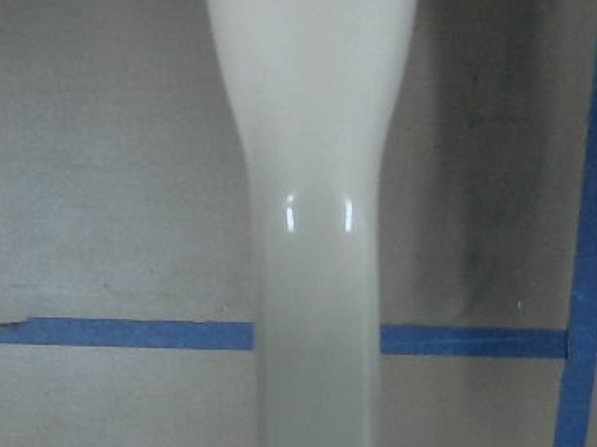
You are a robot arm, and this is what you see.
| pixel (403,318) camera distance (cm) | 23.3 |
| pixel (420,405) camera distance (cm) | 24.2 |
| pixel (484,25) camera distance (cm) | 20.5 |
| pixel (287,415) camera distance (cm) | 13.7 |
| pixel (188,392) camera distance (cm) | 24.5 |
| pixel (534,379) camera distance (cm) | 23.6 |
